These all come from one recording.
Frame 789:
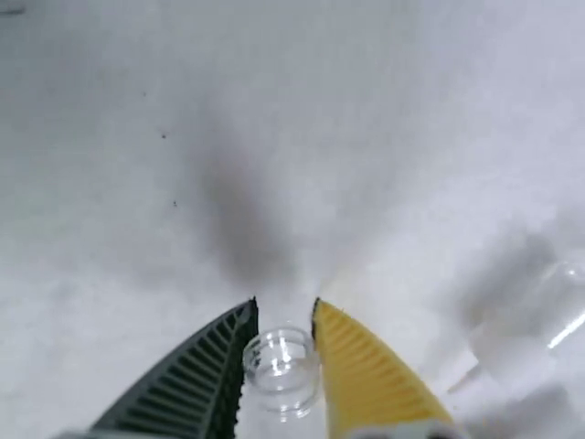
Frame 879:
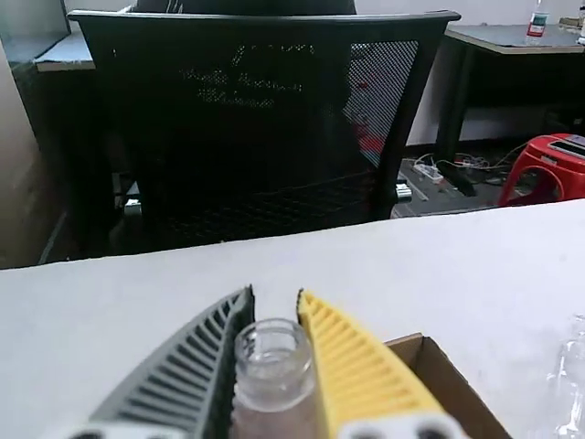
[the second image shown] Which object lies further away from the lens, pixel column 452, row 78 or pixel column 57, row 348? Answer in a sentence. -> I think pixel column 452, row 78.
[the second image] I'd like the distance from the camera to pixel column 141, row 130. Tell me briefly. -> About 59.4cm from the camera.
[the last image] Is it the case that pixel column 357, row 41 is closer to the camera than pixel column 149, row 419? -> No.
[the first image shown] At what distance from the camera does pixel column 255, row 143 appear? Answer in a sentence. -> Its depth is about 11.8cm.
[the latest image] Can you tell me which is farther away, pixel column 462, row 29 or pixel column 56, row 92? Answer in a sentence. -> My answer is pixel column 462, row 29.
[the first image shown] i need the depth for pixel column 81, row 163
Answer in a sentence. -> It's roughly 11.5cm from the lens.
